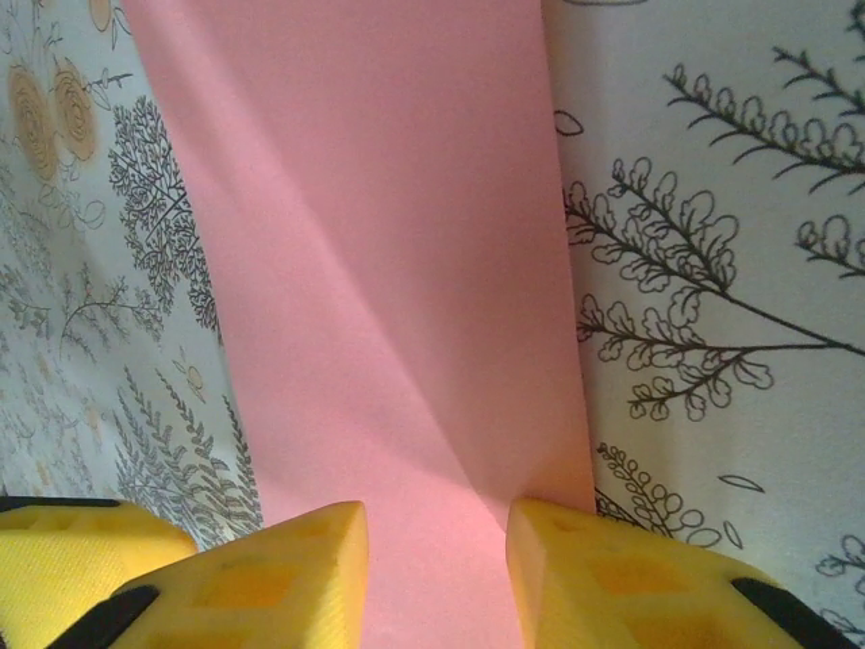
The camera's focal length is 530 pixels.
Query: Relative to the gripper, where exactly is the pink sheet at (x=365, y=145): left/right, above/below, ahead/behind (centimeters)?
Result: Looks like 1.3 centimeters to the left, 6.1 centimeters up and 2.4 centimeters forward.
